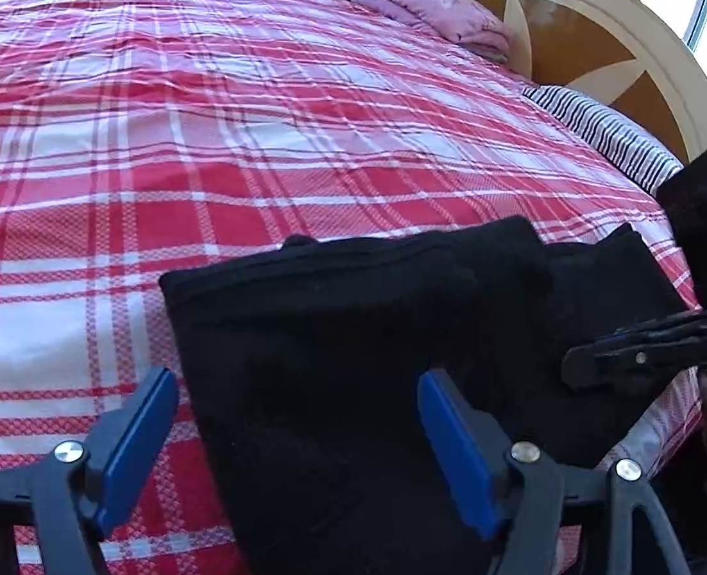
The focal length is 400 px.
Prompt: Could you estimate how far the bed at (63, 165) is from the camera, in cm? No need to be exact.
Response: 18 cm

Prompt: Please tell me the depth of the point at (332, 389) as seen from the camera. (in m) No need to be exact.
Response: 0.13 m

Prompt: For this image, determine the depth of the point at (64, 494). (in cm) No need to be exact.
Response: 5 cm

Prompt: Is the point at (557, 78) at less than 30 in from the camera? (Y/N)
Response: N

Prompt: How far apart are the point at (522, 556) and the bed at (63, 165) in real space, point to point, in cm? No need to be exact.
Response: 26 cm

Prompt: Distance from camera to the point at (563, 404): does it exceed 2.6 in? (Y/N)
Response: Y

